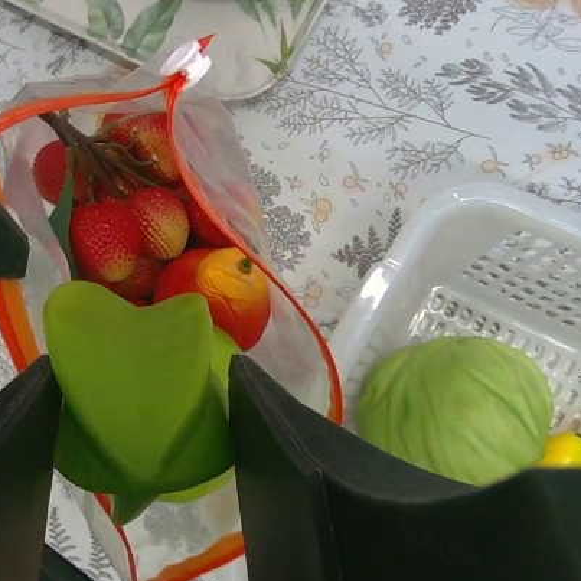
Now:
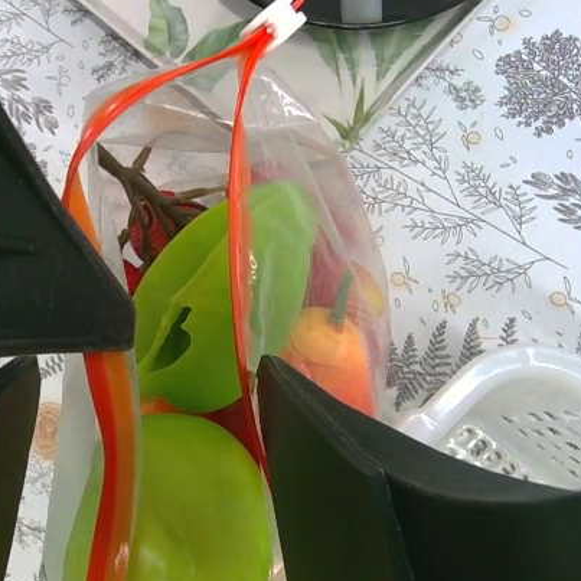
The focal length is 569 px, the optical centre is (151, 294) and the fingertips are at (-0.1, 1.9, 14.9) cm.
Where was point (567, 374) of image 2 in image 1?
[490, 201]
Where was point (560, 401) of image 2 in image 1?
[494, 231]
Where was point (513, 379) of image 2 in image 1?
[450, 220]
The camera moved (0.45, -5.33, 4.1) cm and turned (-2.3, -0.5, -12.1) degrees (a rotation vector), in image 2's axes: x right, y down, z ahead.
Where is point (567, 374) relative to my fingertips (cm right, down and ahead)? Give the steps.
Same point in image 1: (490, 201)
Lens distortion: small
With the camera's turn undone = (490, 201) rotated by (2.3, 0.5, 12.1) degrees = (513, 252)
Shift in y = 252 − 374 = -122 px
Pixels from centre = 252 − 294 = -42 px
Depth = (focal length × move down − pixels from centre × move ahead) / shift = (569 × (-5.33) − (-42) × 4.1) / (-122) = (-3032.77 − (-172.2)) / (-122) = -2860.57 / (-122) = 23.4 cm
Right of the camera ≈ 17.4 cm
Down from the camera ≈ 3.3 cm
From the fingertips = (right, down, depth) − fingertips = (17.4, 3.3, 23.4) − (-0.1, 1.9, 14.9) = (17.5, 1.4, 8.5) cm
Between the fingers? no
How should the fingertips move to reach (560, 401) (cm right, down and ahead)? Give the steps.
Same point in image 1: (494, 231)
Lens distortion: small
With the camera's turn undone = (494, 231) rotated by (2.3, 0.5, 12.1) degrees = (510, 282)
Shift in y = 282 − 401 = -119 px
Pixels from centre = 282 − 294 = -12 px
Depth = (focal length × move down − pixels from centre × move ahead) / shift = (569 × (-5.33) − (-12) × 4.1) / (-119) = (-3032.77 − (-49.2)) / (-119) = -2983.57 / (-119) = 25.1 cm
Right of the camera ≈ 18.3 cm
Down from the camera ≈ 4.8 cm
From the fingertips = (right, down, depth) − fingertips = (18.3, 4.8, 25.1) − (-0.1, 1.9, 14.9) = (18.4, 2.9, 10.2) cm
Between the fingers? no
